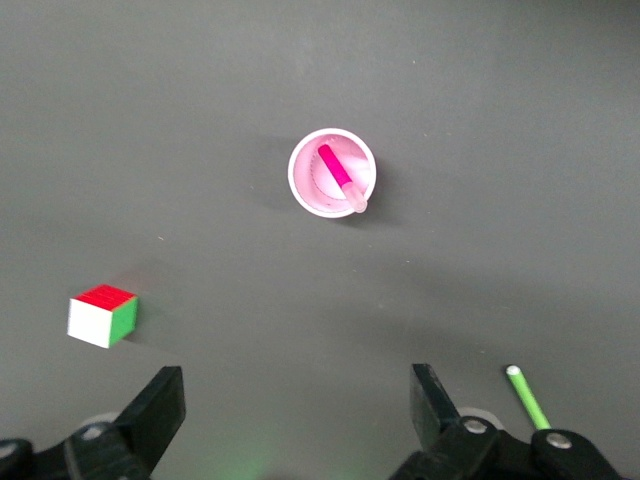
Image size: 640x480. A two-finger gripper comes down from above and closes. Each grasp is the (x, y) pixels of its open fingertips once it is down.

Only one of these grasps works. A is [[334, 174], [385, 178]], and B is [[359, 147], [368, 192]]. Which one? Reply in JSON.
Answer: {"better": "A", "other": "too_narrow"}

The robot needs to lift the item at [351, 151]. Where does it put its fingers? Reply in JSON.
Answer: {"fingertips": [[357, 127], [370, 211]]}

